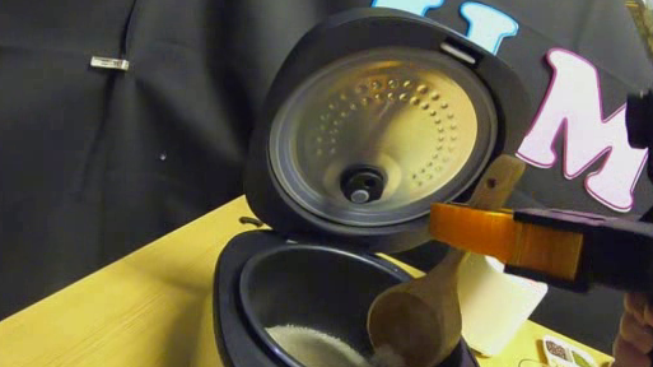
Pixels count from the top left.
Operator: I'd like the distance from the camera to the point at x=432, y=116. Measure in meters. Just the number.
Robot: 0.341
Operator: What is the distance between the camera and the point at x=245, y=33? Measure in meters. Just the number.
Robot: 0.856
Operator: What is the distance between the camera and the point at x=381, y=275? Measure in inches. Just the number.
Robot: 15.7
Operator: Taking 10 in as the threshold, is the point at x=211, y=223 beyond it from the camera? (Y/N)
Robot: Y.
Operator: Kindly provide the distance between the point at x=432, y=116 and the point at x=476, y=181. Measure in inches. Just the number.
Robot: 3.7
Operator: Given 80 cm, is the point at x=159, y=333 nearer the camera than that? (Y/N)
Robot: Y.
